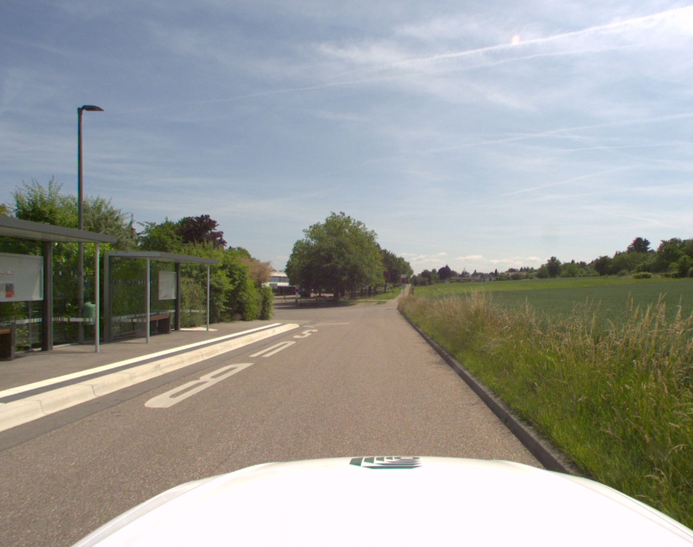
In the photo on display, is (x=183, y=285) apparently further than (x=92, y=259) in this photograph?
Yes

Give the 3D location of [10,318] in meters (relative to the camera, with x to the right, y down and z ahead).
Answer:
(-7.49, 1.02, 10.19)

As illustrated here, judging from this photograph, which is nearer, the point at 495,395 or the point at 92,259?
the point at 495,395

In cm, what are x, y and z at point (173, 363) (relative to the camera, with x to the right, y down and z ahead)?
(-368, 194, 945)

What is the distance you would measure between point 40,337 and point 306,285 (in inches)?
2369

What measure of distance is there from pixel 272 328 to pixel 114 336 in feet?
21.4

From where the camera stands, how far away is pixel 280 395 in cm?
664

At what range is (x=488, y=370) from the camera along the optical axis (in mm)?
6743

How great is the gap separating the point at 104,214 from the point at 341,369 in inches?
364

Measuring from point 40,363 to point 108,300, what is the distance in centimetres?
387

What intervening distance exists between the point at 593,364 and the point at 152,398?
6.07 m

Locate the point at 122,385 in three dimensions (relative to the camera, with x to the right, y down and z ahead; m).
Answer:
(-3.78, 1.91, 7.52)

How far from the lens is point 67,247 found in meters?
12.2

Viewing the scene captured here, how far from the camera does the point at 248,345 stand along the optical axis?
1356cm

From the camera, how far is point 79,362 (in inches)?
347

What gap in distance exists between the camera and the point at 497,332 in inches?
291

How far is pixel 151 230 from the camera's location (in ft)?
177

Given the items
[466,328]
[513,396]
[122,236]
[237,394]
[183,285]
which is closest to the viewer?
[513,396]

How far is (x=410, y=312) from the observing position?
25.5 metres

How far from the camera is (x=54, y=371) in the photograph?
782 centimetres

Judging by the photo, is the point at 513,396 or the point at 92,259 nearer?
the point at 513,396

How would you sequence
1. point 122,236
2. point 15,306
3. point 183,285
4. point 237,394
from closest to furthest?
point 237,394 → point 15,306 → point 122,236 → point 183,285

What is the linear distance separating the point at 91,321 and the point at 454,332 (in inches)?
332
